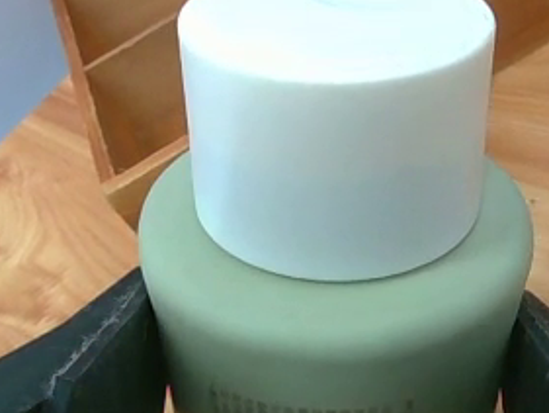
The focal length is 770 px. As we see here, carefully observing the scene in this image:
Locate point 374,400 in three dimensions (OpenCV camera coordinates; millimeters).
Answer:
(14, 27, 107)

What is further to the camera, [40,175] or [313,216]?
[40,175]

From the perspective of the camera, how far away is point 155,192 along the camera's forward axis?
0.130m

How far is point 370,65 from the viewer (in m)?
0.093

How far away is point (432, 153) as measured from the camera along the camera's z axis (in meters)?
0.100

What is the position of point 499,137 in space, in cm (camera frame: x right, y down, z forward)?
(8.7, -2.7, 29.0)

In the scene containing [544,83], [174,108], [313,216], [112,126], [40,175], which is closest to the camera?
[313,216]

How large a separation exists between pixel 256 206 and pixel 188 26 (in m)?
0.026

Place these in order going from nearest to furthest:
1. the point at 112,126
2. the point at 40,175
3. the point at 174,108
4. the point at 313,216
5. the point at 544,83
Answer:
the point at 313,216
the point at 544,83
the point at 112,126
the point at 174,108
the point at 40,175

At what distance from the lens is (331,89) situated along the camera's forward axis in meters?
0.093

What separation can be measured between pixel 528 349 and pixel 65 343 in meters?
0.070

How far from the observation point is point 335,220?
0.332 ft

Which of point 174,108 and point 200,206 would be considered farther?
point 174,108

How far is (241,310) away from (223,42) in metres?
0.036

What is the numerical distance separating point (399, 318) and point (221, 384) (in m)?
0.029

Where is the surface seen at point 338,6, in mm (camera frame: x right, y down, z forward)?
(9, -29, 109)

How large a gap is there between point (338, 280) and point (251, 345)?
0.59 inches

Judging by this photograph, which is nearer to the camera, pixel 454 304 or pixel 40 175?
pixel 454 304

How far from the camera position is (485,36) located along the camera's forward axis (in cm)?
10.0

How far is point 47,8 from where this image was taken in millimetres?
483

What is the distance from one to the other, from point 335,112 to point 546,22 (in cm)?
24.2

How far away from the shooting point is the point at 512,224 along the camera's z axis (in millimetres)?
116

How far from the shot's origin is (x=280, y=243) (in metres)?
0.106
